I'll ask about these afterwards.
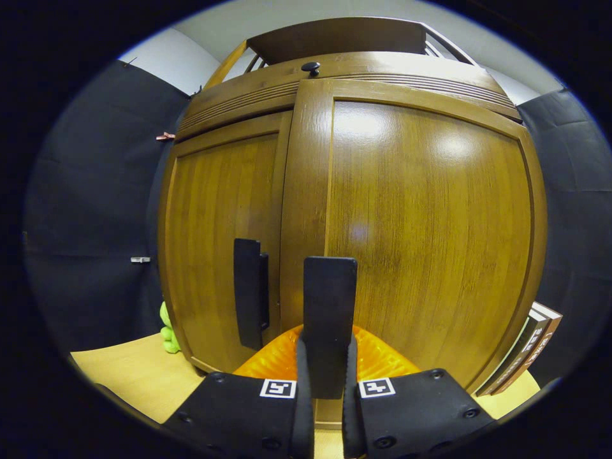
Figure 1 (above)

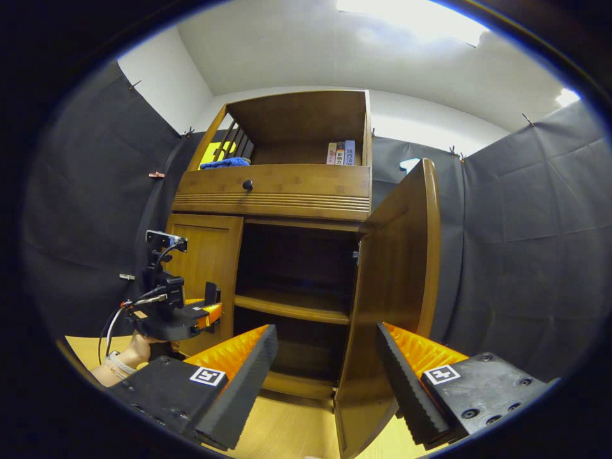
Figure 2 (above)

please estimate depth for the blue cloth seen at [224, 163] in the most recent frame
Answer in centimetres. 59.6 centimeters
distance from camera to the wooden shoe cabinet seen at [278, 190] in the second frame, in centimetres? 47.4 centimeters
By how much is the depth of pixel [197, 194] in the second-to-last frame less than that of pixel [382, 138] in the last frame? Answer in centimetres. 84.7 centimeters
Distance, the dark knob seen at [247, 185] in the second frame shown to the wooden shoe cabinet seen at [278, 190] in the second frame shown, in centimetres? 8.3 centimeters
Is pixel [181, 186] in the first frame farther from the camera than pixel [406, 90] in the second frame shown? no
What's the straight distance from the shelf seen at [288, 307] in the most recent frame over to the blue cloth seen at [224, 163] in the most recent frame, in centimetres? 52.4 centimeters
